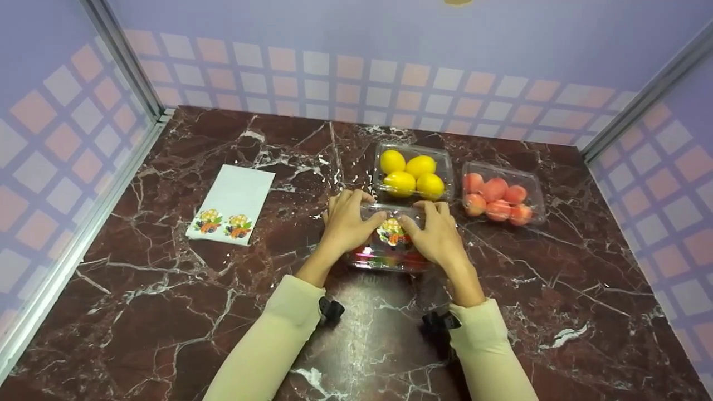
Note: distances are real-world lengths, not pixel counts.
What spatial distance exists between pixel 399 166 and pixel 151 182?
53.8cm

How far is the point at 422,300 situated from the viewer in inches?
21.27

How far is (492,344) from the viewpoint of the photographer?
1.325 ft

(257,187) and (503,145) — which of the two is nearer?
(257,187)

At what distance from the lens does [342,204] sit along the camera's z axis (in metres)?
0.51

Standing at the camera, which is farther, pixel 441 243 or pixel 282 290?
pixel 441 243

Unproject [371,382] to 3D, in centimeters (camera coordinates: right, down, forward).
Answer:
(1.9, 27.7, 45.8)

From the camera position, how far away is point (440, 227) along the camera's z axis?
48.8 cm

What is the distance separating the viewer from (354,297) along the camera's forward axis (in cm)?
53.0

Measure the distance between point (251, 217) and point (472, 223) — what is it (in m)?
0.48

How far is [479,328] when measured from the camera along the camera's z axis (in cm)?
40.7

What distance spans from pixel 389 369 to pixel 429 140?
56.5cm

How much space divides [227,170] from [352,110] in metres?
0.35

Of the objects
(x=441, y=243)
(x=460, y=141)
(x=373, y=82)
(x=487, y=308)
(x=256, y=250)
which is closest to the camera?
(x=487, y=308)

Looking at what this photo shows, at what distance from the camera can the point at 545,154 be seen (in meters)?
0.81

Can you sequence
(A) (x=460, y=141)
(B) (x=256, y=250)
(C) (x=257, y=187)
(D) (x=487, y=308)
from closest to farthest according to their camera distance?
(D) (x=487, y=308), (B) (x=256, y=250), (C) (x=257, y=187), (A) (x=460, y=141)

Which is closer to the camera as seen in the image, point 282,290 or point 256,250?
point 282,290

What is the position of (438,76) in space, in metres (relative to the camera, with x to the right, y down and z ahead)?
(0.185, -0.305, 0.685)

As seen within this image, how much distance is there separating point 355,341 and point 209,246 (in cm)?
32.5

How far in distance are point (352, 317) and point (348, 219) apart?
174 mm

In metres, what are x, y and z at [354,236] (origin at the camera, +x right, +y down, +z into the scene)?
(-0.007, 0.048, 0.469)

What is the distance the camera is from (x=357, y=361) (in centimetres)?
47.3

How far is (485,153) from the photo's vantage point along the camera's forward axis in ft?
2.58
